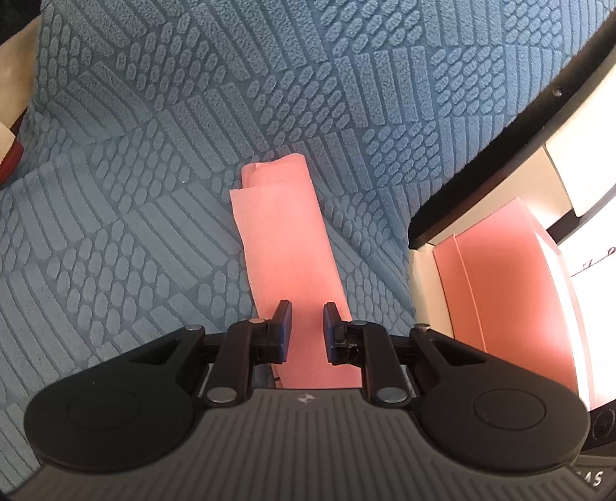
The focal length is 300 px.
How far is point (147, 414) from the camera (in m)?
0.052
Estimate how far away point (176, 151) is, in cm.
19.9
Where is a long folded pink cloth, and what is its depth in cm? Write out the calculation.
Pixel: (285, 239)
Edges: (250, 289), (336, 266)
Span in pixels = sqrt((336 - 250)^2 + (289 - 266)^2) = 89 px
Real span: about 5.9 cm
Distance = focal length * real span / span in pixels = 300 * 5.9 / 89 = 19.9 cm
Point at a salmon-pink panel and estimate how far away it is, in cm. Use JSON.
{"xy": [512, 301], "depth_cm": 24.6}
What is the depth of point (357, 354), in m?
0.103
